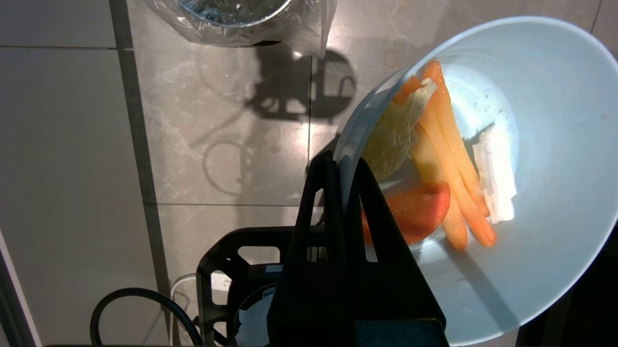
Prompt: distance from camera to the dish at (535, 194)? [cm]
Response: The dish at (535, 194) sits about 19.9 cm away.

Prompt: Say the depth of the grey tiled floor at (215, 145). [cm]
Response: Depth: 74.7 cm.

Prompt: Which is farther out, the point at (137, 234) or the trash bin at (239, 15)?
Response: The point at (137, 234), it's more distant.

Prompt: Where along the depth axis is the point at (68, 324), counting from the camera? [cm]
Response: Somewhere near 46.1 cm.

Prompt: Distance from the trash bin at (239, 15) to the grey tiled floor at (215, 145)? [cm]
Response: ~37.1 cm

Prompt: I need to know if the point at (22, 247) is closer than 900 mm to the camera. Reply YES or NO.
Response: YES

